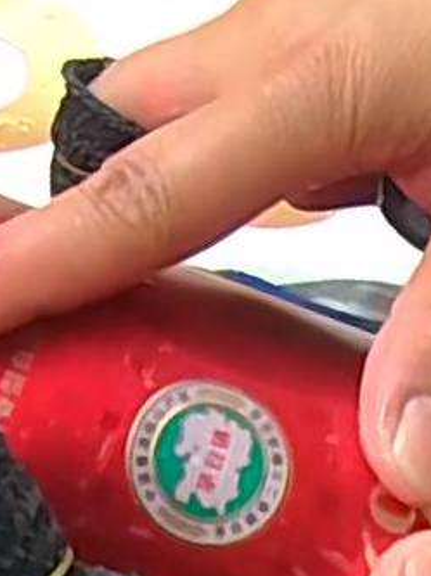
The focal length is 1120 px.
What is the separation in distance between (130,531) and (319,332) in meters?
0.06

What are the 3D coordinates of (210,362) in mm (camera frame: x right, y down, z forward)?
(-1, 12, 195)

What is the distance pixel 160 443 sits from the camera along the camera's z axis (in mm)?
187

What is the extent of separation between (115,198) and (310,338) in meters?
0.05

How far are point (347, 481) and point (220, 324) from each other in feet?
0.12

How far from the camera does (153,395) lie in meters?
0.19

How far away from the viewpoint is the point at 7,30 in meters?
0.38

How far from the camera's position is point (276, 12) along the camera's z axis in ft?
0.69

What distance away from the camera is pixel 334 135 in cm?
19.4

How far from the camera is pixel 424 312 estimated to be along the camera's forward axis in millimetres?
190

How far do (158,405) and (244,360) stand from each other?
20 mm

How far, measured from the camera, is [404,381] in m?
0.19

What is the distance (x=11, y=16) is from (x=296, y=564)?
0.25 m

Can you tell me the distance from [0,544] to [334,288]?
181mm

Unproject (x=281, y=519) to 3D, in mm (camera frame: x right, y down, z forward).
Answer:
(10, 36, 187)

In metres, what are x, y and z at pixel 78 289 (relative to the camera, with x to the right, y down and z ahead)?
(-0.022, 0.000, 0.183)

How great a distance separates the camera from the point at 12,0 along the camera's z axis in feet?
1.27

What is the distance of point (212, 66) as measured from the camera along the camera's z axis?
0.22m
